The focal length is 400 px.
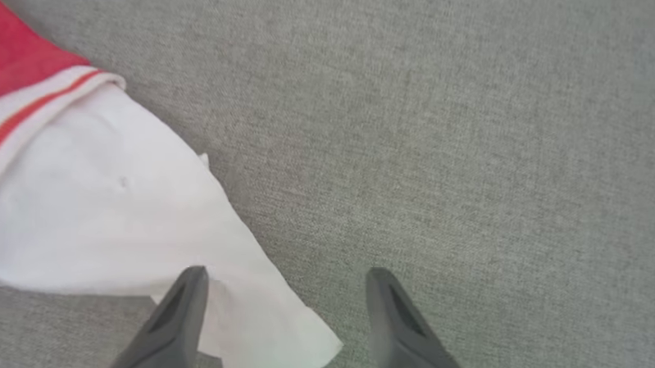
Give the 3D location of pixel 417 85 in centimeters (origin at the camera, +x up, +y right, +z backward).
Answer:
(4.0, 3.6, -17.3)

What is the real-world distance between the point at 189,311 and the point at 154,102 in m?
0.095

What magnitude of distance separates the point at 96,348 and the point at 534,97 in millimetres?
198

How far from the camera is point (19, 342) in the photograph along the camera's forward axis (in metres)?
0.127

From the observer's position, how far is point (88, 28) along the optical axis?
0.153 m

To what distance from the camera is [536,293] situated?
16.2cm

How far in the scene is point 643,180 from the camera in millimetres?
184

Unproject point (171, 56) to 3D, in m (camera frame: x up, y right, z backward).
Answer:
(0.050, -0.061, -0.156)

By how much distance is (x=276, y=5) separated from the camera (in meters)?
0.171

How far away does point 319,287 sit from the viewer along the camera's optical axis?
0.147m

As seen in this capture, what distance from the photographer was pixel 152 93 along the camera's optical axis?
151mm

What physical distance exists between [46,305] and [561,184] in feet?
0.663

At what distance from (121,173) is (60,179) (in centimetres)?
1.7

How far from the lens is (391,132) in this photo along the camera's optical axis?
166 millimetres

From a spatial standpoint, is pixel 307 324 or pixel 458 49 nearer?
pixel 307 324

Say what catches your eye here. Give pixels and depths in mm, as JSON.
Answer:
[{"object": "grey bench", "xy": [535, 119], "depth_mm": 180}]

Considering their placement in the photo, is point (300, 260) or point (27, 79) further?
point (300, 260)

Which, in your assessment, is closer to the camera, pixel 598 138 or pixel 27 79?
pixel 27 79
